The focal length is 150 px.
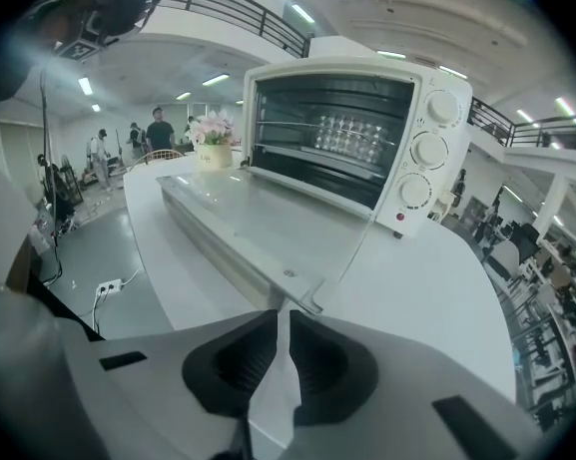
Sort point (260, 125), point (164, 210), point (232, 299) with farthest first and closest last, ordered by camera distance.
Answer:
1. point (260, 125)
2. point (164, 210)
3. point (232, 299)

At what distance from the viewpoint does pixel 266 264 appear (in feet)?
0.348

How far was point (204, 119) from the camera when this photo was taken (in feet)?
1.147

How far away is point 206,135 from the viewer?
37.1cm

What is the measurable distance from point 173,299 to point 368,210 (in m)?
0.310

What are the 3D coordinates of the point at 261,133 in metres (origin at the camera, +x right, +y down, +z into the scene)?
(-0.070, -0.258, 0.359)

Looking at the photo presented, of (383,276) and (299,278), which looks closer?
(299,278)

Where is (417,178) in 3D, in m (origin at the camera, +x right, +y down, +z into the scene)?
(0.187, -0.077, 0.174)

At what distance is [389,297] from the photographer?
15.2 cm

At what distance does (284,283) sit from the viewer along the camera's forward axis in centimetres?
9.8

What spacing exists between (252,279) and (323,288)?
6.1 centimetres

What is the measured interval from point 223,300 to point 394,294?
0.651 feet

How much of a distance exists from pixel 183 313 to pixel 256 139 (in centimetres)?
40.4

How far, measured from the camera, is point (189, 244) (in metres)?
0.180

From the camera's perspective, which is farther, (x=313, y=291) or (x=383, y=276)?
(x=383, y=276)

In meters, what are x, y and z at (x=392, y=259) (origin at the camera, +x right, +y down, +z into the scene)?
(0.164, 0.045, 0.207)

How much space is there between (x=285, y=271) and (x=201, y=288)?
0.098 m

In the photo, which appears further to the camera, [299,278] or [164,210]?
[164,210]

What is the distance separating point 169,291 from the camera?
4.86 inches

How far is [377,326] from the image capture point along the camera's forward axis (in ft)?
0.404

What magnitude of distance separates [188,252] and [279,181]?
239mm

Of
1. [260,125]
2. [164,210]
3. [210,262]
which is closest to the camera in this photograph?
[210,262]

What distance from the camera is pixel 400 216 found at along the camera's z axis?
21.7cm
